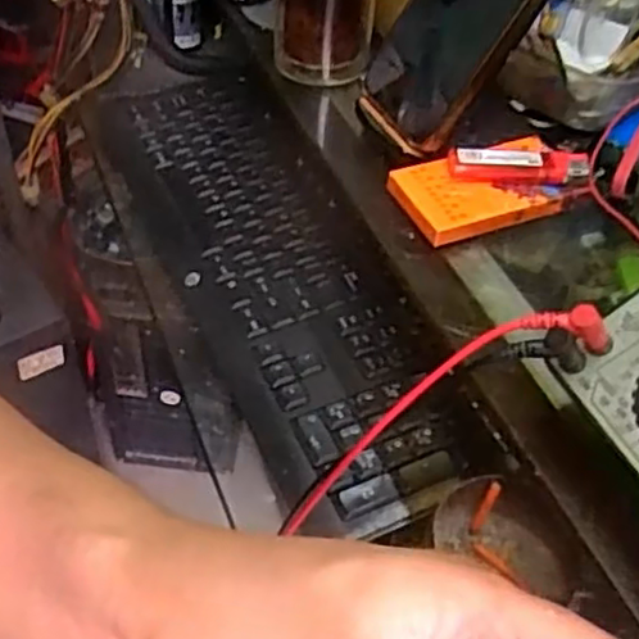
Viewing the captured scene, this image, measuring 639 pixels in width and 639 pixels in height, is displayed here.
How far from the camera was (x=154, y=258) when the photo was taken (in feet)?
2.045

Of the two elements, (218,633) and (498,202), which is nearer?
(218,633)

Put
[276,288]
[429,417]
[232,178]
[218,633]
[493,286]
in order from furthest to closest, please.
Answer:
[232,178] → [276,288] → [429,417] → [493,286] → [218,633]

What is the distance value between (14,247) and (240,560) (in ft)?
2.827

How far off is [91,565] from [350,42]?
1.488ft

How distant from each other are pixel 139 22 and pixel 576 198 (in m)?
0.500

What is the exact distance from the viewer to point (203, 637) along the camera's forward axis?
0.217 metres

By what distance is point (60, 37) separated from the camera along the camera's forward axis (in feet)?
2.665

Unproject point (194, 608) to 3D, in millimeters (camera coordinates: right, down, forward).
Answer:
(-33, 77, 224)

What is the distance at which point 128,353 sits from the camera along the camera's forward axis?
1078 mm

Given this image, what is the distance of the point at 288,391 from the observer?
1.753 ft

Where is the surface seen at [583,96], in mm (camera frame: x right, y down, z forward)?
(158, -133, 519)

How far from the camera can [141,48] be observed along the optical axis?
32.45 inches

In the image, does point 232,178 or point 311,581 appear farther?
point 232,178

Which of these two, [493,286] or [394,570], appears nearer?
[394,570]

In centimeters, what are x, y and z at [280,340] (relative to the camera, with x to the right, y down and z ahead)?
(-2.6, 1.4, 56.5)

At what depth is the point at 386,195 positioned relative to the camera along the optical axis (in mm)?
502

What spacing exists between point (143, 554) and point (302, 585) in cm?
5.0

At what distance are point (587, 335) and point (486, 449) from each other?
17.3cm

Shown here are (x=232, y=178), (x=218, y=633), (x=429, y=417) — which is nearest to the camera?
(x=218, y=633)

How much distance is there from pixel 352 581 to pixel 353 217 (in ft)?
1.449

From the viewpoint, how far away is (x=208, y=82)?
2.571ft

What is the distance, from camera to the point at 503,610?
22.8 cm
